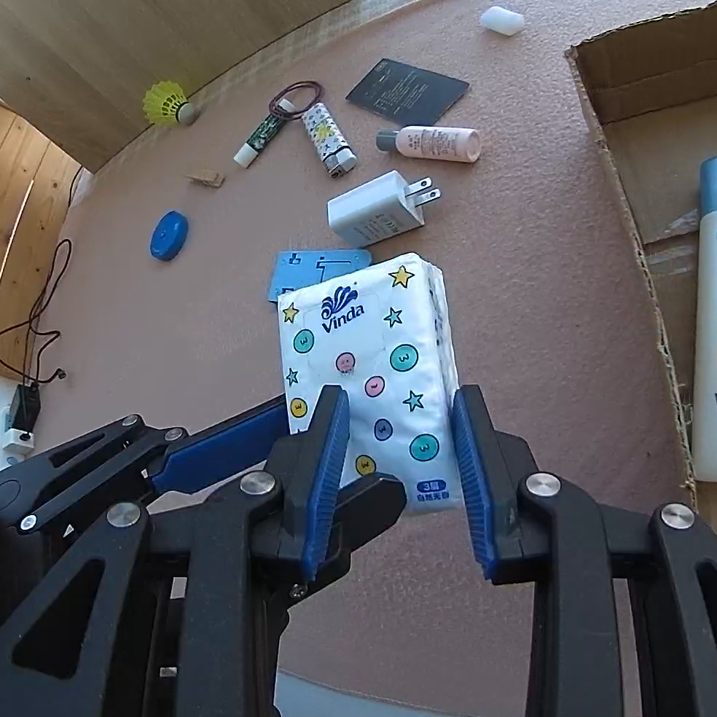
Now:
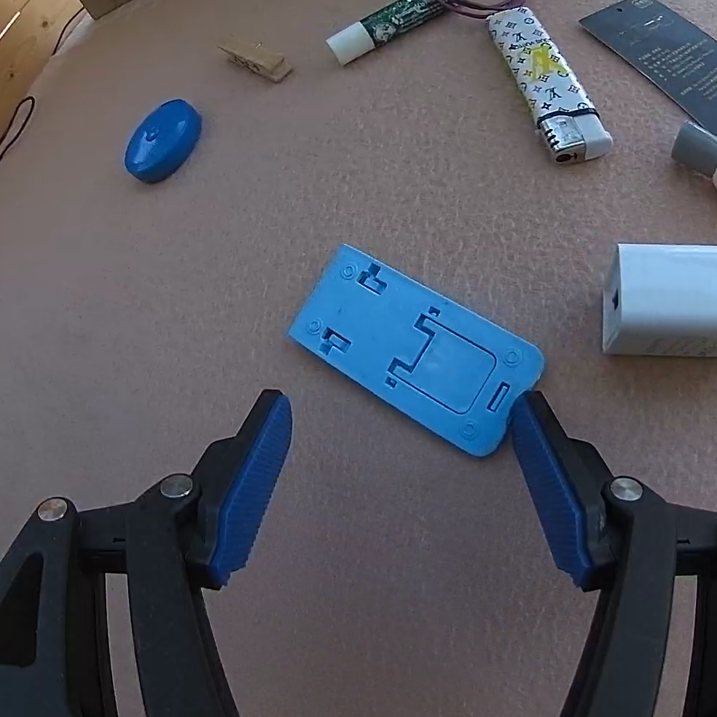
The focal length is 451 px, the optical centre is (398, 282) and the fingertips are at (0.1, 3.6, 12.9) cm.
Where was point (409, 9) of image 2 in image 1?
[267, 127]
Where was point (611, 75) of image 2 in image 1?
[361, 121]
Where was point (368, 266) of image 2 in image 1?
[291, 255]
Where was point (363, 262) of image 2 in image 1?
[289, 254]
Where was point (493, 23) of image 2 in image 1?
[304, 119]
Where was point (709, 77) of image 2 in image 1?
[410, 94]
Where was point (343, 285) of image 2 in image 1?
[285, 267]
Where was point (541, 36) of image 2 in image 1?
[323, 117]
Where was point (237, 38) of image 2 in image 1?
[193, 167]
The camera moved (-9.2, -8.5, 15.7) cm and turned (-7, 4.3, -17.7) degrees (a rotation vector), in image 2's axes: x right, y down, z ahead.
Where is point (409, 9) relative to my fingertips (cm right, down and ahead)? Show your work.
Match in image 1: (267, 127)
Lens distortion: too large to triangulate
Depth by eye ≈ 18.1 cm
Right of the camera ≈ 0.5 cm
Down from the camera ≈ -12.7 cm
Offset = (right, down, depth) - fingertips = (0.5, -12.7, 18.1) - (0.1, 3.6, 12.9) = (0.4, -16.3, 5.2) cm
Between the fingers? no
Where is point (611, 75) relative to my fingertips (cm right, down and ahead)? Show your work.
Match in image 1: (361, 121)
Lens distortion: too large to triangulate
Depth by eye ≈ 15.2 cm
Right of the camera ≈ 8.5 cm
Down from the camera ≈ -8.3 cm
Offset = (right, down, depth) - fingertips = (8.5, -8.3, 15.2) - (0.1, 3.6, 12.9) = (8.4, -11.9, 2.3) cm
Between the fingers? no
